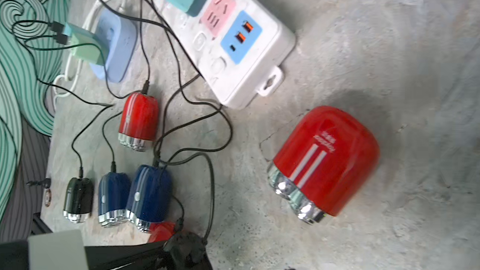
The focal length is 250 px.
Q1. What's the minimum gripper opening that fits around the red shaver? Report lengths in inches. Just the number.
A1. 2.6

